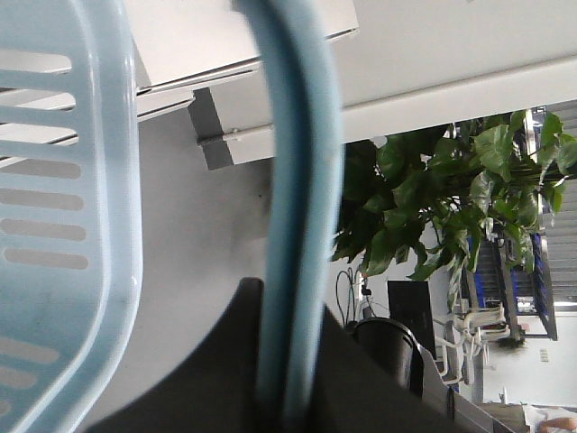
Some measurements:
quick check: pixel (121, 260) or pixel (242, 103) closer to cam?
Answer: pixel (121, 260)
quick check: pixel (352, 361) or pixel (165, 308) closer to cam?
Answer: pixel (352, 361)
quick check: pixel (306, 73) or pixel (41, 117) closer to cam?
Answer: pixel (306, 73)
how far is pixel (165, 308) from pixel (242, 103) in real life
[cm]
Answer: 72.4 centimetres
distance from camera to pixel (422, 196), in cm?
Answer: 160.2 centimetres
